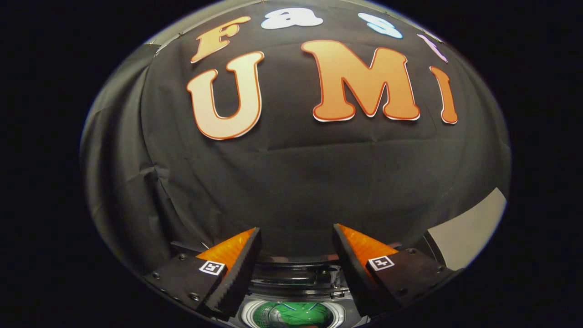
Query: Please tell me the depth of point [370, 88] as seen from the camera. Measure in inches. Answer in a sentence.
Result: The range from the camera to point [370, 88] is 13.3 in.
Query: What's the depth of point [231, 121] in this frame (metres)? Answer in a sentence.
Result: The estimated depth of point [231, 121] from the camera is 0.425 m.
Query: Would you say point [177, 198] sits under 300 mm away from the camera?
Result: No.
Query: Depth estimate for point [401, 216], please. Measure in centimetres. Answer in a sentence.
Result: The distance from the camera to point [401, 216] is 49.2 cm.
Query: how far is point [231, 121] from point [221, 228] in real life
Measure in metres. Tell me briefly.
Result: Straight-line distance, point [221, 228] to point [231, 121]: 0.610 m.
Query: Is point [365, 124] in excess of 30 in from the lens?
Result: No.
